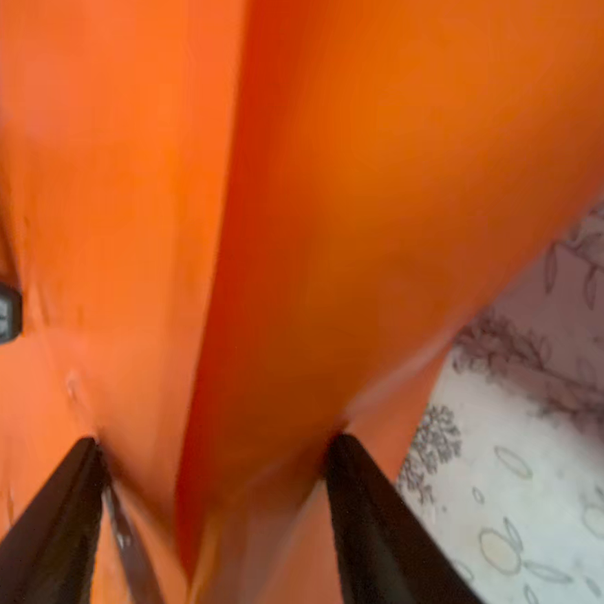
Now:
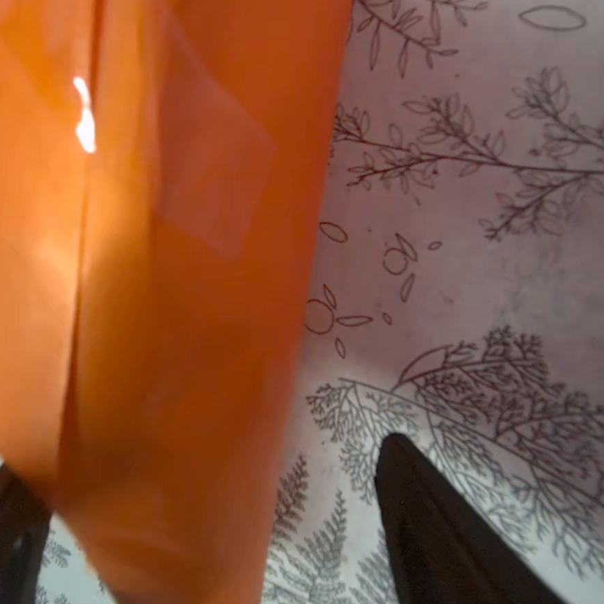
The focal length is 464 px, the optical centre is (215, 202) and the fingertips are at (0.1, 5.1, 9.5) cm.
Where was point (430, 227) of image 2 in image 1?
out of view
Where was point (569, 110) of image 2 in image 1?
out of view
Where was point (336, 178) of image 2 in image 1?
[513, 401]
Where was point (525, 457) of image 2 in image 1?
out of view
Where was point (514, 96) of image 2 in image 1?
out of view
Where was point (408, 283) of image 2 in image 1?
out of view
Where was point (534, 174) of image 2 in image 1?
out of view
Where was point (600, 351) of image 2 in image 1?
out of view
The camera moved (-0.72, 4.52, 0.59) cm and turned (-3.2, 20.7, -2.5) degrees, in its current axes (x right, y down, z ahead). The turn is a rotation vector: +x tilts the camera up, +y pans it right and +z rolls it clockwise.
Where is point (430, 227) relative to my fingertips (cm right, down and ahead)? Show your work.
Match in image 1: out of view, so can't triangulate
Estimated depth ≈ 11.1 cm
Right of the camera = (x - centre x) × depth / focal length = (430 - 215) × 11.1 / 464 = 5.1 cm
Down from the camera = (y - centre y) × depth / focal length = (227 - 202) × 11.1 / 464 = 0.6 cm
From the fingertips = (right, down, depth) - fingertips = (5.1, 0.6, 11.1) - (0.1, 5.1, 9.5) = (5.0, -4.5, 1.6) cm
Would the fingertips close on that exact spot? no
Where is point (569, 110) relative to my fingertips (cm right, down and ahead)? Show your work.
Match in image 1: out of view, so can't triangulate
Estimated depth ≈ 9.6 cm
Right of the camera = (x - centre x) × depth / focal length = (569 - 215) × 9.6 / 464 = 7.3 cm
Down from the camera = (y - centre y) × depth / focal length = (110 - 202) × 9.6 / 464 = -1.9 cm
From the fingertips = (right, down, depth) - fingertips = (7.3, -1.9, 9.6) - (0.1, 5.1, 9.5) = (7.2, -7.0, 0.1) cm
Would the fingertips close on that exact spot? no
